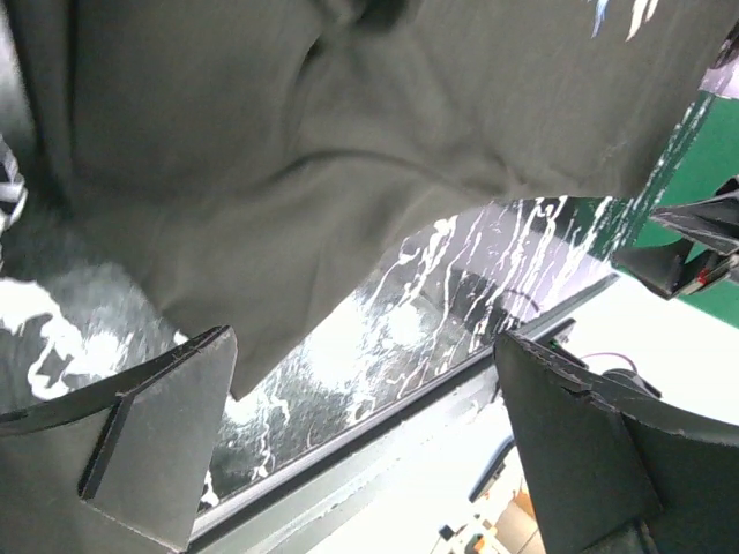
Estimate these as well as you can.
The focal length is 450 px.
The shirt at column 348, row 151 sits 19 centimeters from the camera.
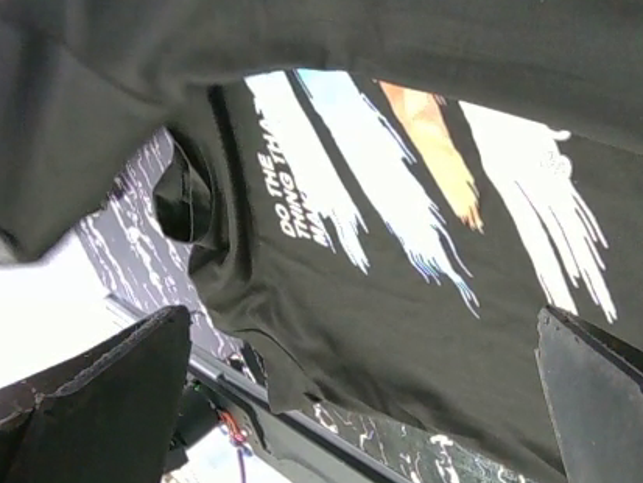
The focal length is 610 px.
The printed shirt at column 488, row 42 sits 23 centimeters from the camera.
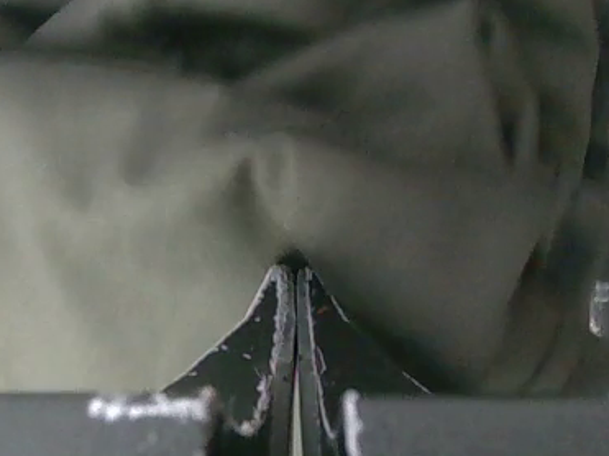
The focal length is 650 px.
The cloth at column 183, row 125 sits 14 centimeters from the camera.
